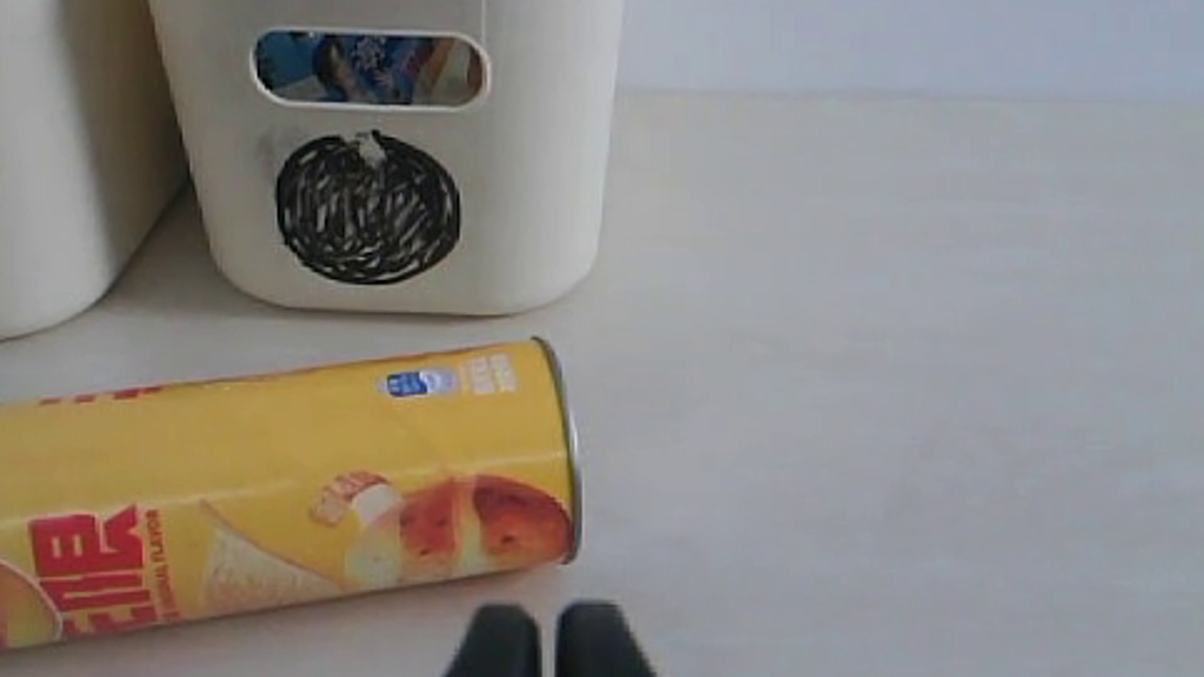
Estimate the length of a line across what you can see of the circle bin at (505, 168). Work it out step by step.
True size ≈ 15.7 cm
Edge pixels: (166, 63), (615, 63)
Size in the image = 615 - 166 = 449 px
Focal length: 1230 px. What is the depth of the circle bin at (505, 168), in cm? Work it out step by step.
Distance = focal length * true size / size in the image = 1230 * 15.7 / 449 = 43.0 cm
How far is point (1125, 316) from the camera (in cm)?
49.2
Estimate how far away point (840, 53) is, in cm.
64.8
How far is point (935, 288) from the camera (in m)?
0.51
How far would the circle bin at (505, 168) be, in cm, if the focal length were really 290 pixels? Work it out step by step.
Distance = focal length * true size / size in the image = 290 * 15.7 / 449 = 10.1 cm
